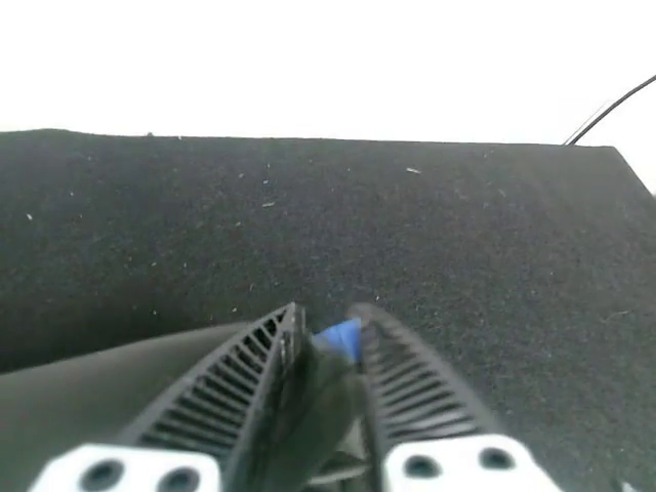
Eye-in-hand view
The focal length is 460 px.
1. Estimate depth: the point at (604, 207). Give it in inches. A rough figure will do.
12 in
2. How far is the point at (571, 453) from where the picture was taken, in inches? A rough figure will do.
8 in
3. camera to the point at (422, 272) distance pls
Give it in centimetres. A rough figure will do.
25 cm
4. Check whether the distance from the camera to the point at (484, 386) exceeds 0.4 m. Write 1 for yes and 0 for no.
0
